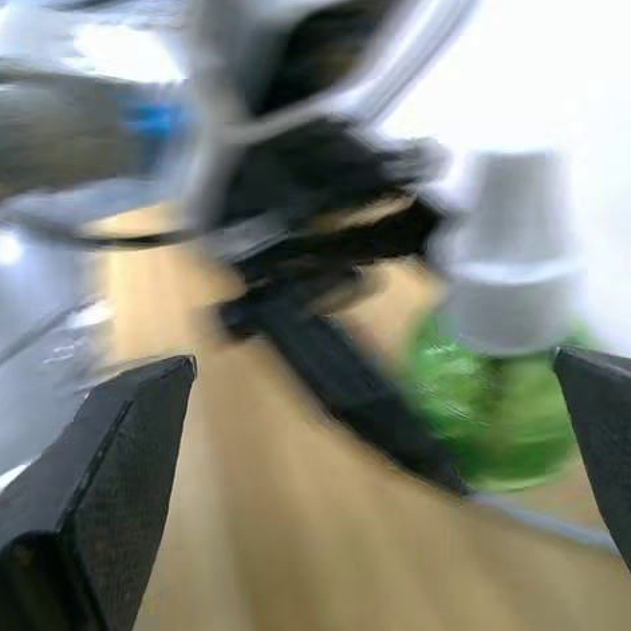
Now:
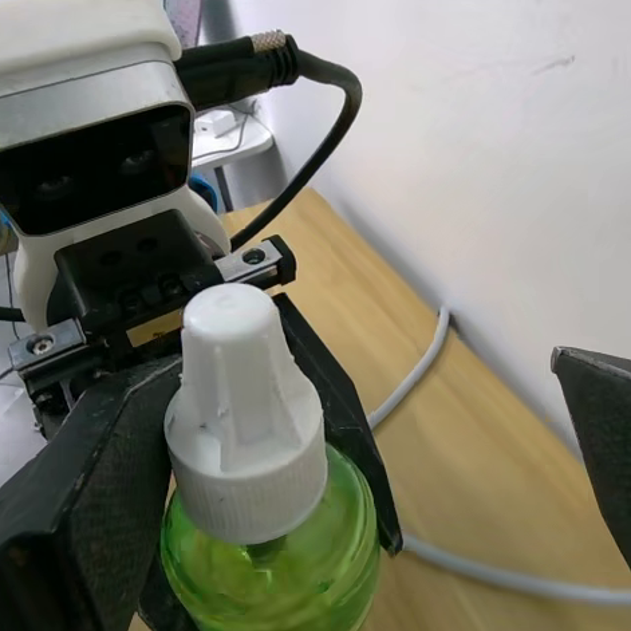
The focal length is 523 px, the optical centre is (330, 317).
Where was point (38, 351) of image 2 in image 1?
moved
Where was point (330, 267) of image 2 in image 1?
hidden
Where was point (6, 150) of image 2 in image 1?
moved
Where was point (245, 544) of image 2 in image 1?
moved
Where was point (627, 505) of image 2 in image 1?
on the gripper
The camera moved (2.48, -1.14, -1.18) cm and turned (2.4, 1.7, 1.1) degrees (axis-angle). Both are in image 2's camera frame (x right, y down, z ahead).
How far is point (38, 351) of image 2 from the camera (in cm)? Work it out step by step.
In image 1: it moved, so can't triangulate
Estimated depth: about 12.6 cm
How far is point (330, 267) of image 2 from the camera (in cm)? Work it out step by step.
In image 1: hidden, so can't triangulate
Estimated depth: about 50.6 cm
